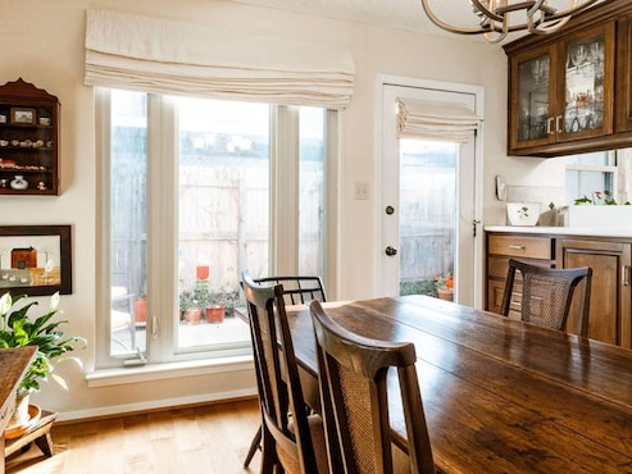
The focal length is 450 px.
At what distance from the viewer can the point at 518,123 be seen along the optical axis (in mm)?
3439

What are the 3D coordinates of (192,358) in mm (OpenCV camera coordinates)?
(-739, 723, 2684)

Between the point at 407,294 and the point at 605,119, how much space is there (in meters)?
1.61

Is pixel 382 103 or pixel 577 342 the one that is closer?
pixel 577 342

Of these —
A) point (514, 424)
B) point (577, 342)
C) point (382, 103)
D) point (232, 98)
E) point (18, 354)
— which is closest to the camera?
point (514, 424)

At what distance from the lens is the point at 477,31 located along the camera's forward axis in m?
1.54

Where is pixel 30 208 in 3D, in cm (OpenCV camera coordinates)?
(-147, -15, 222)

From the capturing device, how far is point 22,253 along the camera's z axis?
221 cm

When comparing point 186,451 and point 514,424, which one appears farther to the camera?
point 186,451

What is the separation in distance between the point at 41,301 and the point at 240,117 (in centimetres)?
151

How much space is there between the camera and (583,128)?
2.99 m

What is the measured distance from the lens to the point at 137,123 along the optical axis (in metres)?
2.47

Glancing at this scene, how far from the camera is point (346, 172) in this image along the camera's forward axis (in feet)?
9.67

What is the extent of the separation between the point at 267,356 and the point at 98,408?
154cm

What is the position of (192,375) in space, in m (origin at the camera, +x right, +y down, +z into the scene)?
(-0.72, 0.80, 2.60)

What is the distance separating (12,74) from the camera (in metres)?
2.15

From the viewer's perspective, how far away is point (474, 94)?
3.39 metres

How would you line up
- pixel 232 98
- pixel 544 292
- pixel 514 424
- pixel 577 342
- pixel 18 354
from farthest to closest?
pixel 232 98
pixel 544 292
pixel 577 342
pixel 18 354
pixel 514 424

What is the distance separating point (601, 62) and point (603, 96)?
21 centimetres

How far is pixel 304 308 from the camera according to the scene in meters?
1.97

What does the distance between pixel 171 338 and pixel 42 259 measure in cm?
83

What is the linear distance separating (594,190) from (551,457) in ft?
12.2

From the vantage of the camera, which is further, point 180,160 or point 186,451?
point 180,160
